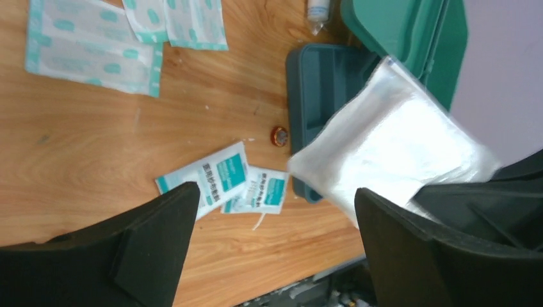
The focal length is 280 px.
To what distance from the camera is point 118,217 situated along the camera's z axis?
0.311 ft

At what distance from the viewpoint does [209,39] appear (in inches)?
10.55

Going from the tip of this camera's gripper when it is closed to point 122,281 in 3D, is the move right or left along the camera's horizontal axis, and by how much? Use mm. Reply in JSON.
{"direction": "left", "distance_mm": 43}

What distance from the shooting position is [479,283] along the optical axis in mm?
57

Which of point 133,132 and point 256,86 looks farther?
point 256,86

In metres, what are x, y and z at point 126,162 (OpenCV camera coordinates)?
(-0.127, 0.005, 0.233)

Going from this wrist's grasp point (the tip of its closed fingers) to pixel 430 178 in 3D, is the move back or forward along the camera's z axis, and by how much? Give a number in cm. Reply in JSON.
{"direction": "forward", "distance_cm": 3.1}

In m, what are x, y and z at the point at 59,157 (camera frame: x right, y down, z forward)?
(-0.159, 0.001, 0.200)

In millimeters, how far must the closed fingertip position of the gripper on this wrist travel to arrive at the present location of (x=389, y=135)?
75

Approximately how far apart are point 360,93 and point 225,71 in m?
0.172

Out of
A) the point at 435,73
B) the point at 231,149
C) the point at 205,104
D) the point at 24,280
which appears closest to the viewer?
the point at 24,280

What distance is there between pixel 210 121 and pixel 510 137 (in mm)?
744

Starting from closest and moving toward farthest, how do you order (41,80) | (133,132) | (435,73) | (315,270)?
(41,80)
(133,132)
(315,270)
(435,73)

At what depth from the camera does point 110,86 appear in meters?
0.216

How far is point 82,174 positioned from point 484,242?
24.8cm

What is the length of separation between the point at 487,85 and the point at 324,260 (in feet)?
2.050

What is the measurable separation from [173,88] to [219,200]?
0.125 metres

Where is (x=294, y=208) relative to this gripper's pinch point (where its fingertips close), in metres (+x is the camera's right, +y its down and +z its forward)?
(0.028, 0.059, 0.260)

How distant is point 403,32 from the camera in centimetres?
38.8

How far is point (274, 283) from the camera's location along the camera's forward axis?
0.399 m

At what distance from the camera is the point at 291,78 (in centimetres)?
35.0

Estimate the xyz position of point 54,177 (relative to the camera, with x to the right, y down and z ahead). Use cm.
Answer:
(-16.2, 1.5, 19.9)

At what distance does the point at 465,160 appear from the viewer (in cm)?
17.8

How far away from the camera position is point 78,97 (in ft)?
0.666

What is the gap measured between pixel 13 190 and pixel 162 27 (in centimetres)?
16.4

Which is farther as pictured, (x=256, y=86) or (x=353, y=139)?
(x=256, y=86)

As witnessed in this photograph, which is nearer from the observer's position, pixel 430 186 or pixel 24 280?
pixel 24 280
